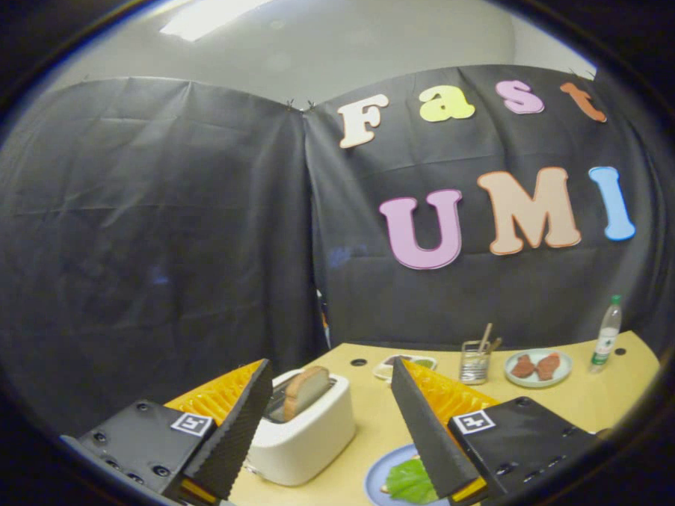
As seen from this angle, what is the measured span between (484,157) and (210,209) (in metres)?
1.013

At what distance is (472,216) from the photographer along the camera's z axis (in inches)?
30.57

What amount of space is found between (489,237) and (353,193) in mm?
605

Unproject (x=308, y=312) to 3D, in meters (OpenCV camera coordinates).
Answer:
(-0.126, 0.290, 1.021)

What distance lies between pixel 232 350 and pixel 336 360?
14.18 inches

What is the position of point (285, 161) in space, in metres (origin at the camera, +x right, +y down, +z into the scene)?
(-0.239, -0.495, 1.055)

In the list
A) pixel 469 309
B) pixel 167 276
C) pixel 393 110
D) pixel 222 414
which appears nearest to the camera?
pixel 222 414

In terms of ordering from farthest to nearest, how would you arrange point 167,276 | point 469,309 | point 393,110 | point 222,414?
point 393,110 → point 469,309 → point 167,276 → point 222,414

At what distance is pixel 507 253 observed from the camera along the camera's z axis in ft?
2.296

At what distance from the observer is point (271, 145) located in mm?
1002

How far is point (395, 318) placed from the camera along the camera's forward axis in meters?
0.923

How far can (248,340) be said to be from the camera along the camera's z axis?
0.774 metres

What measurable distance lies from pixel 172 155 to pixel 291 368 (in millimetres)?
1044

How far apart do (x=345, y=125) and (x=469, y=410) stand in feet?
4.296

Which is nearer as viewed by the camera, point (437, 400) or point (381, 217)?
point (437, 400)

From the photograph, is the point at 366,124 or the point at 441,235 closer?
the point at 441,235

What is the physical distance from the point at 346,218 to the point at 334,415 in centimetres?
90.7

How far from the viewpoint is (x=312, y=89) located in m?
1.160

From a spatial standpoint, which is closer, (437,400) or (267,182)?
(437,400)

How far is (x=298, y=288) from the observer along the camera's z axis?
3.289ft

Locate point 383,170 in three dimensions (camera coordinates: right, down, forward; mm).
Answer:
(193, -405, 983)

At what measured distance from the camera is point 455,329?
0.793m

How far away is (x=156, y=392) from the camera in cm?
46.1
